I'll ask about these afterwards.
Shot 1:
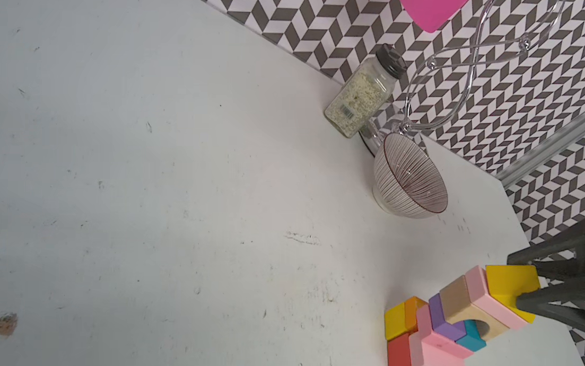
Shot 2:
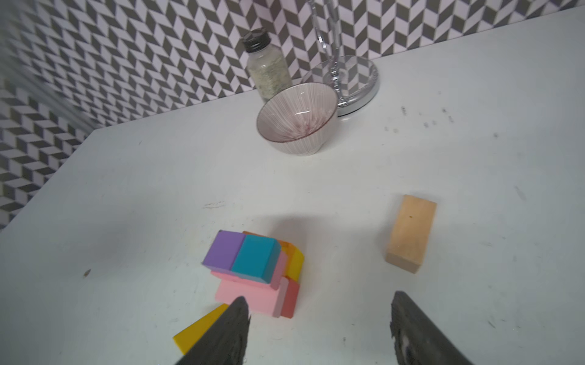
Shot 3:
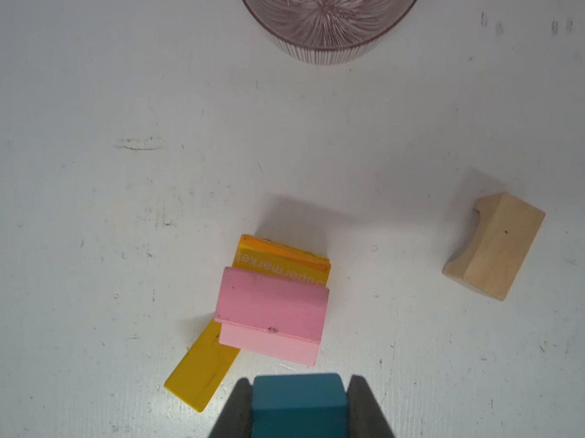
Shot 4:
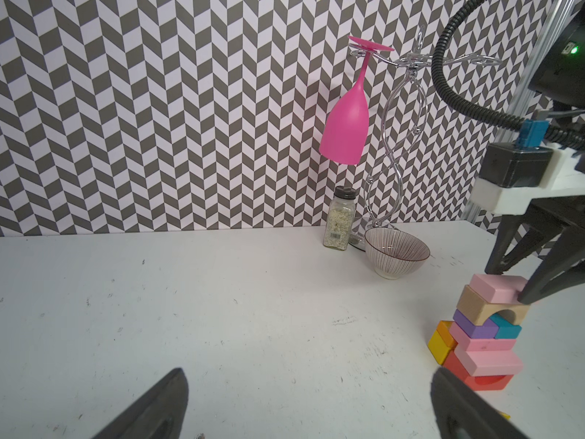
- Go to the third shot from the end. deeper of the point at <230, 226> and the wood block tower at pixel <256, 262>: the point at <230, 226>
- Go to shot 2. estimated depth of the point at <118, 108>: 52.9 centimetres
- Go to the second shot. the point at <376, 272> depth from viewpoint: 19.7 centimetres
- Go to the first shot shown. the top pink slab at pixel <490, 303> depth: 25.6 centimetres
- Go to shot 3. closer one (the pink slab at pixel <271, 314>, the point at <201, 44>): the pink slab at pixel <271, 314>
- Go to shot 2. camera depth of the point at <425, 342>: 6.3 centimetres
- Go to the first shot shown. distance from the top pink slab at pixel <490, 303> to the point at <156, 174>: 28.1 centimetres
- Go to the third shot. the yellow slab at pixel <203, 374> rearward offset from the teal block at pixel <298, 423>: 10.6 centimetres
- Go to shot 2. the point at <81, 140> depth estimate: 59.6 centimetres
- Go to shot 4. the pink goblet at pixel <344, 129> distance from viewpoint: 44.2 centimetres
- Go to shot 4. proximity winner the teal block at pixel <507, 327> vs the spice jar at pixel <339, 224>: the teal block
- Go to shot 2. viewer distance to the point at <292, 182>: 28.5 centimetres
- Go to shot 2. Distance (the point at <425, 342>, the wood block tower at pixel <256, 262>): 11.7 centimetres
